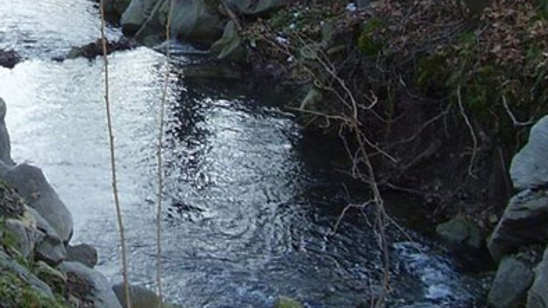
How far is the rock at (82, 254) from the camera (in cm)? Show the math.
Edge pixels: (66, 248), (98, 259)
Actual size ≈ 22.4 cm
Apparent size = √((98 − 66)² + (259 − 248)²) = 34 px
Focal length ≈ 950 px
Depth = focal length × actual size ÷ apparent size = 950 × 22.4 ÷ 34 = 625.9 cm
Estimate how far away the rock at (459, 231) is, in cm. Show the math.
Edge pixels: (435, 232), (482, 232)
Actual size ≈ 36.8 cm
Apparent size = 482 − 435 = 47 px
Depth = focal length × actual size ÷ apparent size = 950 × 36.8 ÷ 47 = 743.8 cm
